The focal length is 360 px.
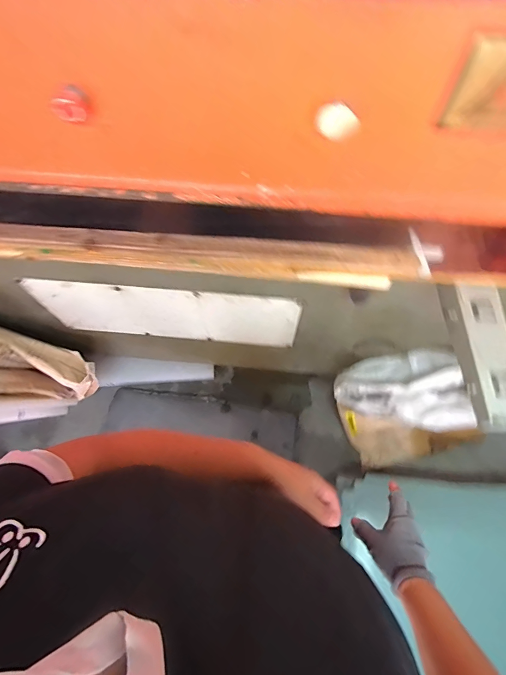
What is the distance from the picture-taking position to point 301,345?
3.747 ft

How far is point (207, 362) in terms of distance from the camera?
4.727 feet

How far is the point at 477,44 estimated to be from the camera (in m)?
0.37

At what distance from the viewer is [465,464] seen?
1.50 m

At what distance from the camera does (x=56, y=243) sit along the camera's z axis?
612 millimetres

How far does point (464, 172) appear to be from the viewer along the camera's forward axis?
499 millimetres

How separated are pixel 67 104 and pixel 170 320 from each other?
64.2 cm

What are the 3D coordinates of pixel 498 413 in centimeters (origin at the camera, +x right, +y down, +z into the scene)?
(34.7, 10.8, 51.2)

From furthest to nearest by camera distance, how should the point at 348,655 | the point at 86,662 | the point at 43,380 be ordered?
the point at 43,380 → the point at 348,655 → the point at 86,662

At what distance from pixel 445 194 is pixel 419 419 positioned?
71.5 centimetres

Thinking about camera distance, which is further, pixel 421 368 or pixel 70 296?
pixel 421 368

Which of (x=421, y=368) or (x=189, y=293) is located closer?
(x=189, y=293)

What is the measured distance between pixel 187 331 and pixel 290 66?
0.79m

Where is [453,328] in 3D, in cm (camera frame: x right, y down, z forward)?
(33.7, -1.5, 60.8)

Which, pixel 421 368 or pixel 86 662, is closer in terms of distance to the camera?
pixel 86 662

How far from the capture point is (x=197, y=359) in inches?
56.30

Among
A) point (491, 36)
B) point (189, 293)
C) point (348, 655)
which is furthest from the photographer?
point (189, 293)

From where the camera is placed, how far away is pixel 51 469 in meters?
0.29

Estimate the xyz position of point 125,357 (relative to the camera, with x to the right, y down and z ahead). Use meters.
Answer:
(-0.482, 0.075, 1.372)

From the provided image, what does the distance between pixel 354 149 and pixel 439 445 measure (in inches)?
44.38

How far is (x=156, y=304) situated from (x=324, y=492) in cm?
67.1

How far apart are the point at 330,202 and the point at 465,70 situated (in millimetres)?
224

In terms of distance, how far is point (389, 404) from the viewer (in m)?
1.08
